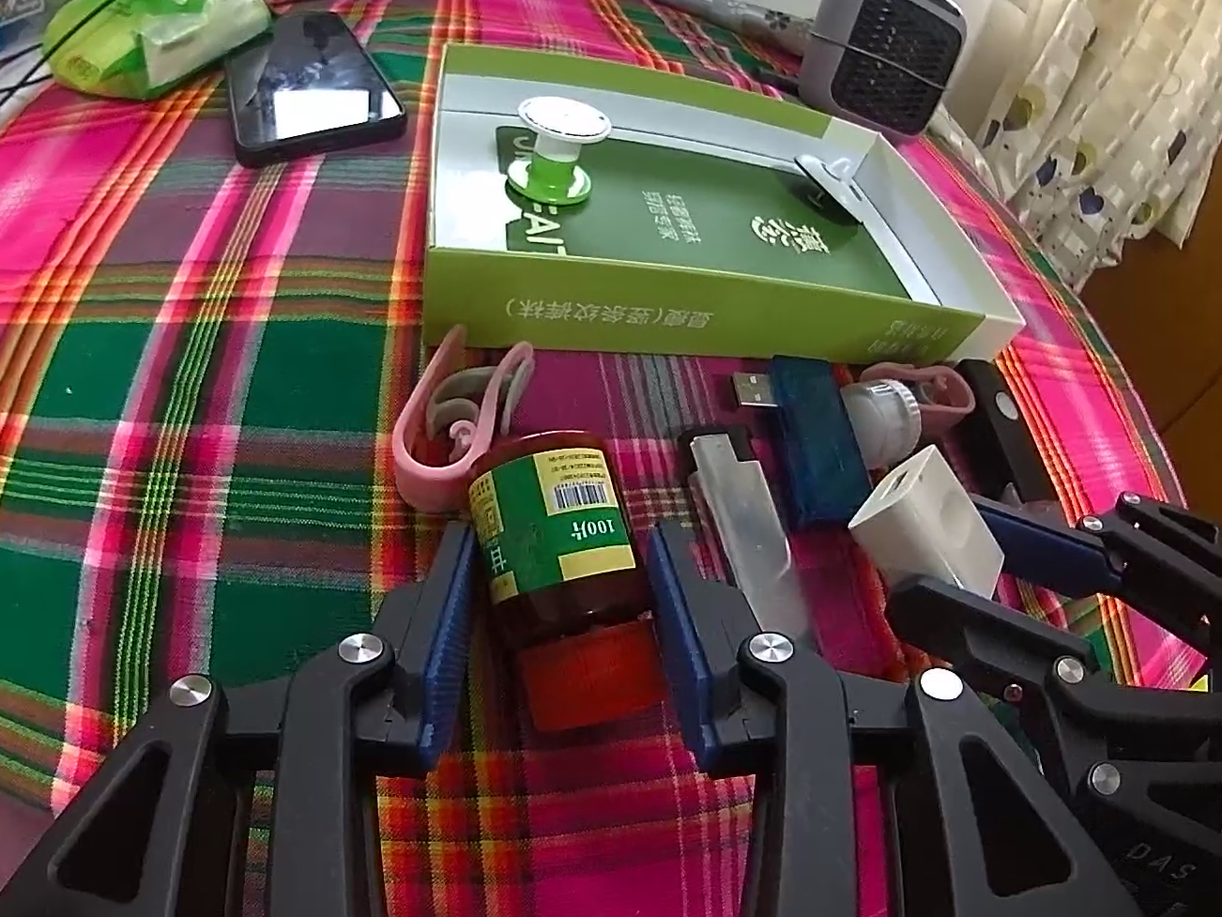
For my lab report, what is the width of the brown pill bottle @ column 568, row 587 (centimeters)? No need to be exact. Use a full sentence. From the image, the width of the brown pill bottle @ column 568, row 587 is estimated at 3 centimeters.
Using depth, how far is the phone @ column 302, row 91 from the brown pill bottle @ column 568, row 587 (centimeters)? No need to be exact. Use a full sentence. From the phone @ column 302, row 91 to the brown pill bottle @ column 568, row 587 it is 24 centimeters.
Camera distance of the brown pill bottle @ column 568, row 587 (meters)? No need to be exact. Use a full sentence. From the viewpoint of this photo, the brown pill bottle @ column 568, row 587 is 0.10 meters away.
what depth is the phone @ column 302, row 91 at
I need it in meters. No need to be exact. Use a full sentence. The distance between the lens and the phone @ column 302, row 91 is 0.22 meters.
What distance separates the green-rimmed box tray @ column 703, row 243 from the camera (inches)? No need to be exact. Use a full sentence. The distance between the lens and the green-rimmed box tray @ column 703, row 243 is 8 inches.
